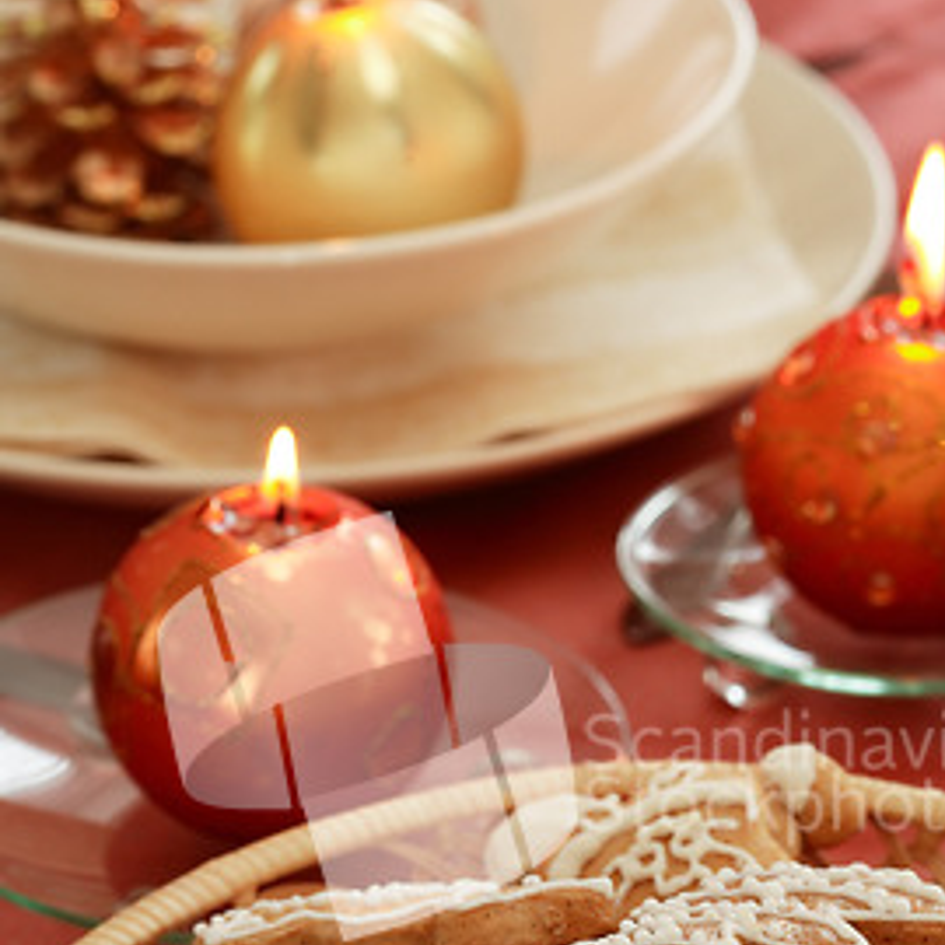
How far from the camera would you say the candle flame near (925, 236) is?
[A] 112.3 cm [B] 233.9 cm [C] 162.0 cm [D] 77.8 cm

[D]

